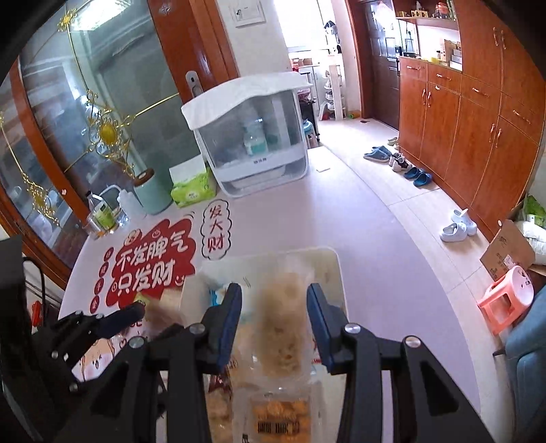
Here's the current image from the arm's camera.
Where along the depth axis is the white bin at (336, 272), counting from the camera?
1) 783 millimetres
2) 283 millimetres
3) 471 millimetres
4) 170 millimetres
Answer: 2)
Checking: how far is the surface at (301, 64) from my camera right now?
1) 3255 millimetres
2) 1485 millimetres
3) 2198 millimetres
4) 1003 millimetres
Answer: 3)
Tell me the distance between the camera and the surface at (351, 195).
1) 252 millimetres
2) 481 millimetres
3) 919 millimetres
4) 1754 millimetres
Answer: 2)
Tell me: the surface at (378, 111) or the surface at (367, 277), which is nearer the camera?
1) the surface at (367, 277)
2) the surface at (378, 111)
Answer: 1)
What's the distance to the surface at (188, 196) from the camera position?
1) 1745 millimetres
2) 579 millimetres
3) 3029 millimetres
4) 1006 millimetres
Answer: 2)
